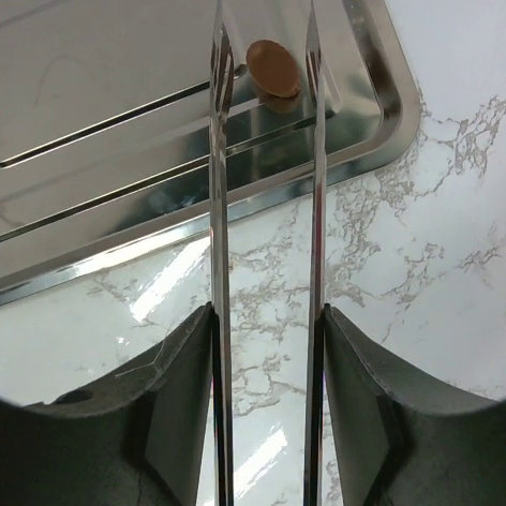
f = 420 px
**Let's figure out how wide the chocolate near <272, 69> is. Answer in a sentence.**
That'd be about 1.0 inches.

